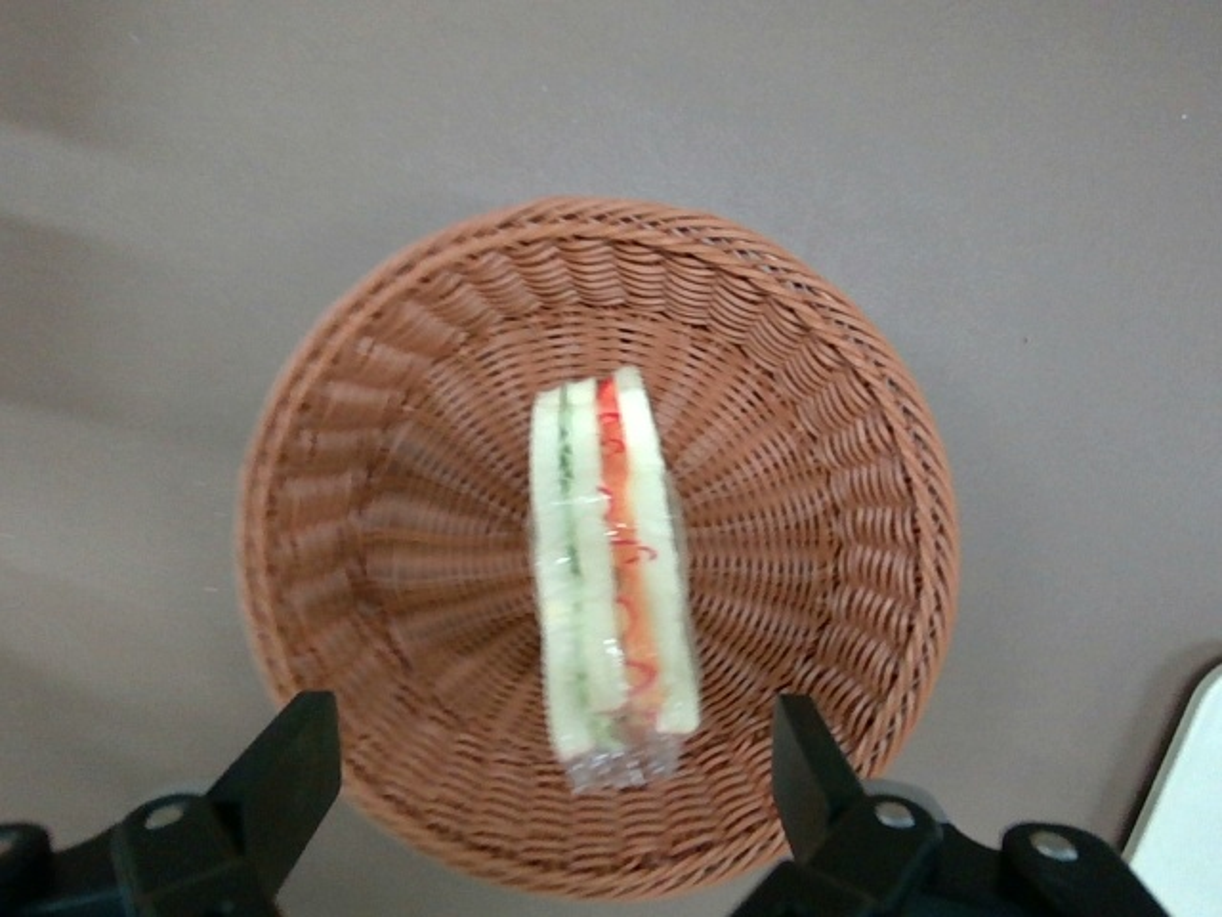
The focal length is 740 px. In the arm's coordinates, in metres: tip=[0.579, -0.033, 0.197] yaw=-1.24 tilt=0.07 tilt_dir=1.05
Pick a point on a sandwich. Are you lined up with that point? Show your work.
Sandwich: pixel (611, 575)
Where the gripper would land: (590, 594)
Error right in the image ≈ 0.008 m
Error up in the image ≈ 0.005 m
Image right, in the arm's axes = (cos(yaw), sin(yaw)) = (cos(-1.24), sin(-1.24)) = (0.325, -0.946)
Image up, in the arm's axes = (-sin(yaw), cos(yaw)) = (0.946, 0.325)
Move = error right × image right + error up × image up = 0.008 × (0.325, -0.946) + 0.005 × (0.946, 0.325) = (0.007, -0.006) m
Goal = tip + move = (0.579, -0.033) + (0.007, -0.006) = (0.586, -0.039) m
Distance to move = √(0.007² + (-0.006)²) = 0.009 m
Lined up (within 0.02 m)? 0.009 < 0.02, so yes
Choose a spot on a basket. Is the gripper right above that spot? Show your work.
Basket: pixel (821, 516)
Where the gripper would land: (590, 594)
Error right in the image ≈ 0.097 m
Error up in the image ≈ 0.010 m
Image right, in the arm's axes = (cos(yaw), sin(yaw)) = (cos(-1.24), sin(-1.24)) = (0.325, -0.946)
Image up, in the arm's axes = (-sin(yaw), cos(yaw)) = (0.946, 0.325)
Move = error right × image right + error up × image up = 0.097 × (0.325, -0.946) + 0.010 × (0.946, 0.325) = (0.041, -0.089) m
Goal = tip + move = (0.579, -0.033) + (0.041, -0.089) = (0.620, -0.122) m
Distance to move = √(0.041² + (-0.089)²) = 0.098 m
Lined up (within 0.02 m)? 0.098 ≥ 0.02, so no
